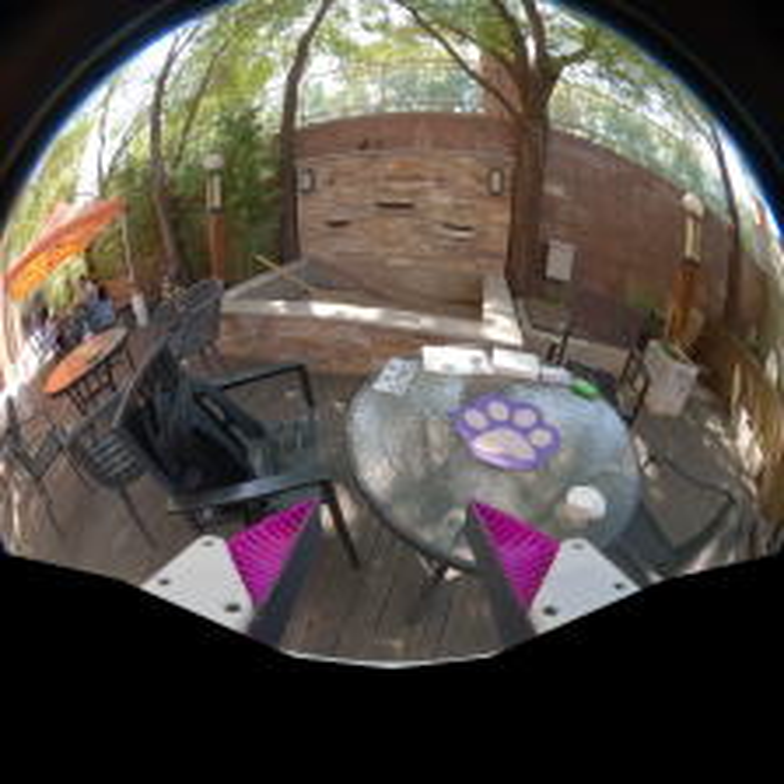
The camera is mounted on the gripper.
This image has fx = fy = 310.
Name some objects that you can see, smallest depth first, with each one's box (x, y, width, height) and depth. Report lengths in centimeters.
- white round object: [567, 486, 39, 36]; 49.3 cm
- black backpack: [144, 368, 122, 126]; 64.1 cm
- purple paw mat: [455, 396, 105, 73]; 71.3 cm
- green object: [570, 378, 28, 21]; 84.2 cm
- white paper: [374, 357, 42, 39]; 89.5 cm
- white paper: [424, 346, 70, 28]; 98.2 cm
- black chair: [116, 343, 244, 224]; 107.7 cm
- black chair: [546, 290, 105, 137]; 149.6 cm
- black chair: [154, 276, 74, 98]; 153.8 cm
- lamp post: [203, 154, 25, 126]; 219.9 cm
- white electrical box: [546, 242, 28, 38]; 299.2 cm

